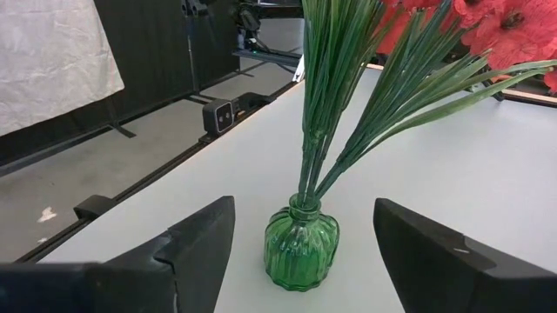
> Is the gripper going to be short of the small green vase even after moving 20 centimeters in the direction it points? Yes or no?
no
> Q: Based on the wrist camera image, which vertical direction must the end effector shift to point directly at the small green vase?
down
